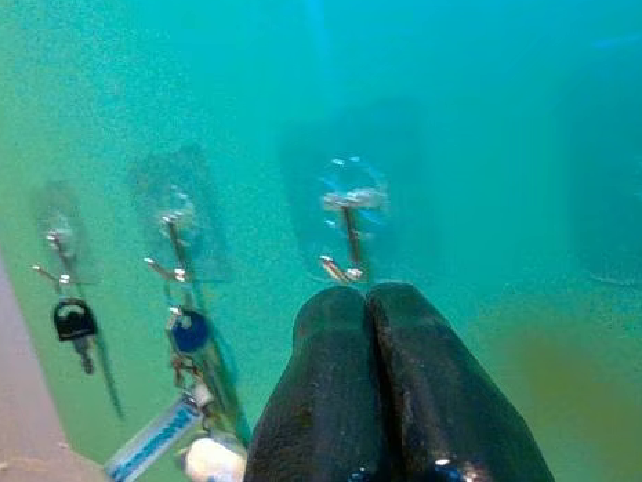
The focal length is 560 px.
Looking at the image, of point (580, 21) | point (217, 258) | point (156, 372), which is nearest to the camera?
point (580, 21)

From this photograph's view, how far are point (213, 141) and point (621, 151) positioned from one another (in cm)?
13.5

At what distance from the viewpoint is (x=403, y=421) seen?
66mm

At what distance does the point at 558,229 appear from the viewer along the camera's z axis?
0.135 m

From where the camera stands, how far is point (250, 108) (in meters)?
0.189

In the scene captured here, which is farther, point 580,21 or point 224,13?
point 224,13

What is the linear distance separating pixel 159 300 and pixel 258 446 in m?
0.204

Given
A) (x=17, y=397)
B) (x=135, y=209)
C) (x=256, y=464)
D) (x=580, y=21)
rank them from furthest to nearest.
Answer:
(x=17, y=397) > (x=135, y=209) > (x=580, y=21) > (x=256, y=464)

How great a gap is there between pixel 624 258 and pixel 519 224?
2.5cm

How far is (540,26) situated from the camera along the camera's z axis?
0.125 meters

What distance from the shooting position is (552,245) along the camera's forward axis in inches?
5.40

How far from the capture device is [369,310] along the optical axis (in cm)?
8.9

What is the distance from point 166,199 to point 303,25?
9.9cm

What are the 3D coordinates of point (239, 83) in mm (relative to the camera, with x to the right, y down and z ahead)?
(-27, -52, 189)

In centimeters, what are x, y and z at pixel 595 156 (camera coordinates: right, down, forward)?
(6.2, -1.9, 12.5)

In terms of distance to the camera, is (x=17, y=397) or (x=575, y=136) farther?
(x=17, y=397)

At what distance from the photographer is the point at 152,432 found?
0.253m

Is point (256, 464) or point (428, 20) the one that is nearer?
point (256, 464)

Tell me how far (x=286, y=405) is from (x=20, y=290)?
1.155 feet

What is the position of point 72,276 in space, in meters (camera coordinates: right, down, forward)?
(-0.136, 0.020, 0.306)

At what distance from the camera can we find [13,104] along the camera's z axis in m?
0.294

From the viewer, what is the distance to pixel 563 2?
12.1 cm
